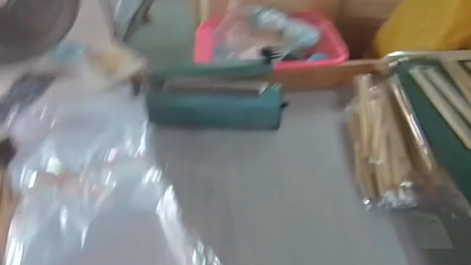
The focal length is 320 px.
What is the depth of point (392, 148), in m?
0.60
